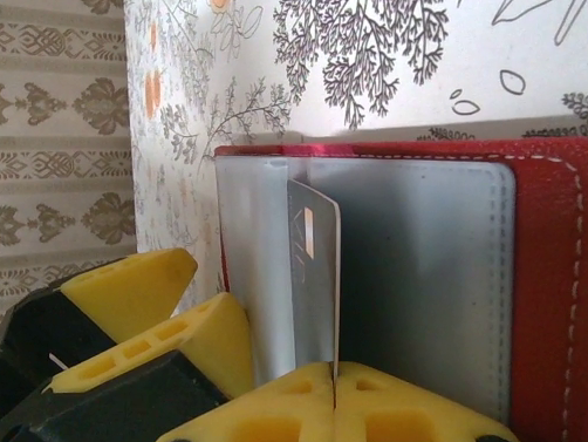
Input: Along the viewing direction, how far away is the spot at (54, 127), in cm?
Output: 56 cm
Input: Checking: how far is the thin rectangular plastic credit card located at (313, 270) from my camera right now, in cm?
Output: 12 cm
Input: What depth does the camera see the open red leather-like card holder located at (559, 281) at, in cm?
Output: 6 cm
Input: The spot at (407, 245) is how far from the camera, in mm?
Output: 87 mm
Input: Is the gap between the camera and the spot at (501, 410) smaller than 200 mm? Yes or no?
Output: yes
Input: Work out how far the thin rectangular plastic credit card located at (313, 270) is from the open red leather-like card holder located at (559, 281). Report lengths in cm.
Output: 6 cm
